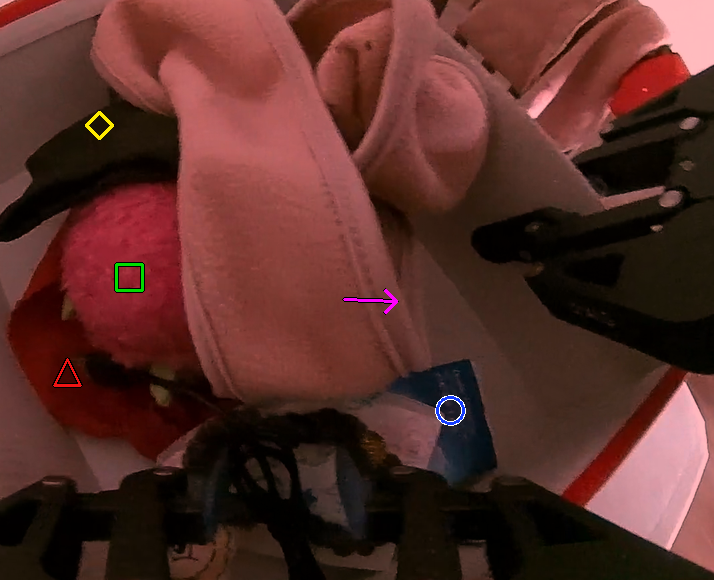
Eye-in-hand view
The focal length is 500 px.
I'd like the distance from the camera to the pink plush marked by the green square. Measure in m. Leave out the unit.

0.140

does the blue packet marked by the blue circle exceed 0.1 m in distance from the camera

Yes

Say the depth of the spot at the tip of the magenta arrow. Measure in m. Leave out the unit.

0.117

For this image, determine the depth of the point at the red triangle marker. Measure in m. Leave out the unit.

0.176

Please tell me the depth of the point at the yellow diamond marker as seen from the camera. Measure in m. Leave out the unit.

0.174

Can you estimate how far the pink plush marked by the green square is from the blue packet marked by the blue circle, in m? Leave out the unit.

0.127

